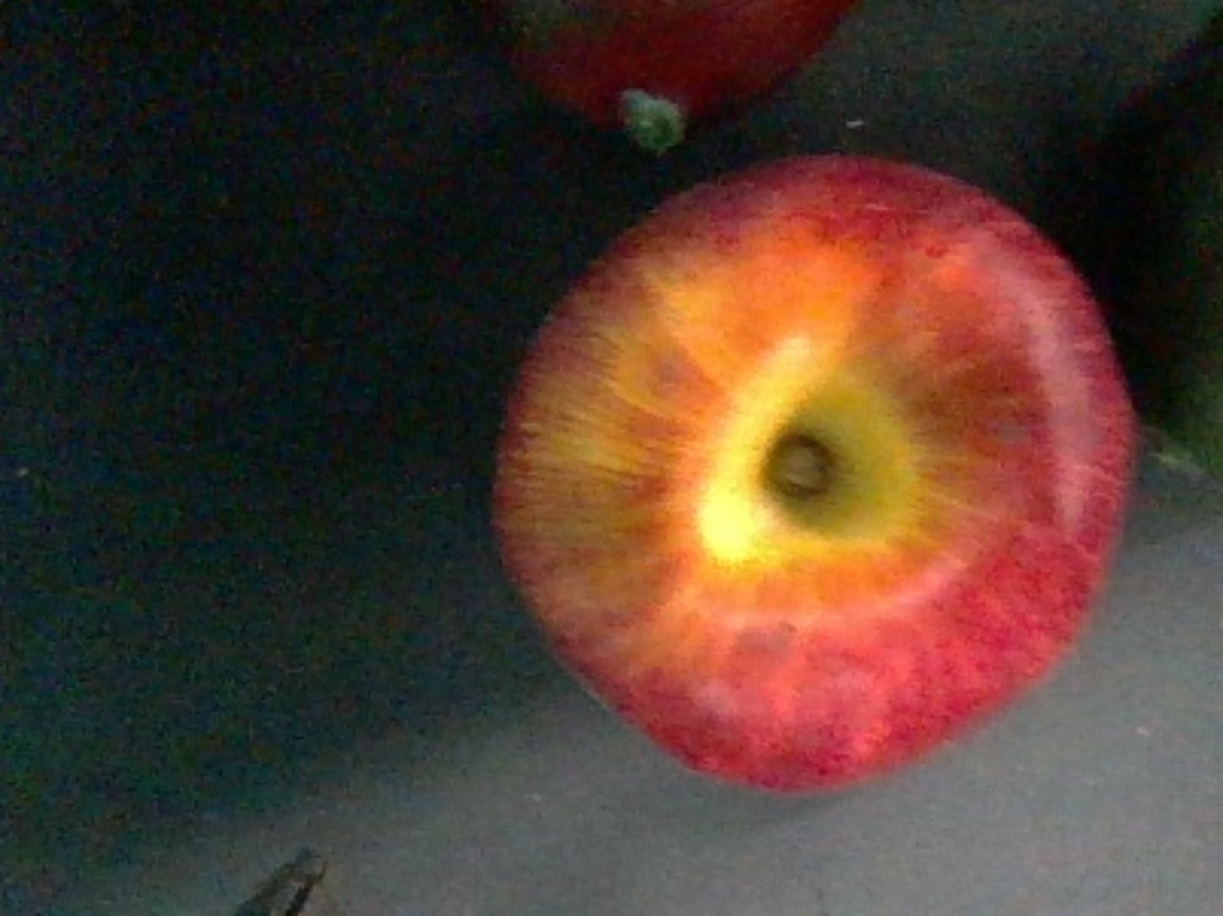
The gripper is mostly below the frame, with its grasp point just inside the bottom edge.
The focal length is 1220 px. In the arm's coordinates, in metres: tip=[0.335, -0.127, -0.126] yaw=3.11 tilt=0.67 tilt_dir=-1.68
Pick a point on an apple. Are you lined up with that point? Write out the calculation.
Apple: at (813, 479)
Spot straight below the gripper: (747, 855)
Gap right in the picture ≈ 0.001 m
Gap up in the picture ≈ 0.043 m
Picture right, in the arm's axes = (cos(yaw), sin(yaw)) = (cos(3.11), sin(3.11)) = (-1.000, 0.032)
Picture up, in the arm's axes = (-sin(yaw), cos(yaw)) = (-0.032, -1.000)
Move = gap right * picture right + gap up * picture up = 0.001 * (-1.000, 0.032) + 0.043 * (-0.032, -1.000) = (-0.002, -0.043) m
New position = tip + move = (0.335, -0.127) + (-0.002, -0.043) = (0.333, -0.170) m
Distance to move = sqrt((-0.002)^2 + (-0.043)^2) = 0.043 m
Lined up (within 0.02 m)? 0.043 >= 0.02, so no
